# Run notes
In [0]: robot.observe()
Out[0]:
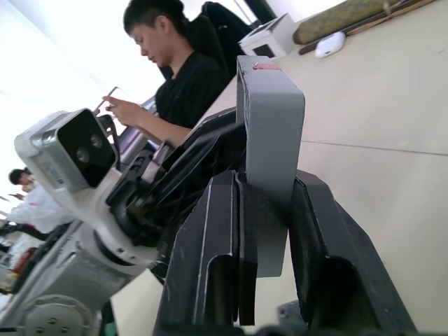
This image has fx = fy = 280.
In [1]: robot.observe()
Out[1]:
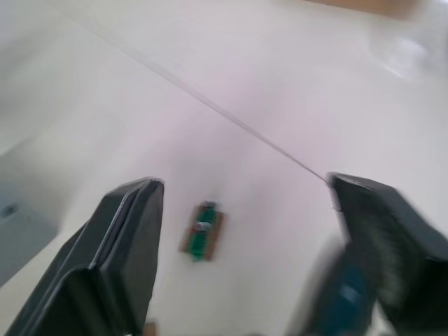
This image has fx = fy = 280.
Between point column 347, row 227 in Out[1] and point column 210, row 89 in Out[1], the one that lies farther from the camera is point column 210, row 89 in Out[1].
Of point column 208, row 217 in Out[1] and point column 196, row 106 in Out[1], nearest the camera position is point column 208, row 217 in Out[1].
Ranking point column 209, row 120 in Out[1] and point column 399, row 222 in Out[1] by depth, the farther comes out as point column 209, row 120 in Out[1].
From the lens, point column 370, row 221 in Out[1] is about 7 cm away.
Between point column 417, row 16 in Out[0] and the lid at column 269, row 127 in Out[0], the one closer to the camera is the lid at column 269, row 127 in Out[0].
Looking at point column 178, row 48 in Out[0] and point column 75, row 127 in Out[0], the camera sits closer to point column 75, row 127 in Out[0].
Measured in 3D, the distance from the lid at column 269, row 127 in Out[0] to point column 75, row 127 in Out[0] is 12 cm.
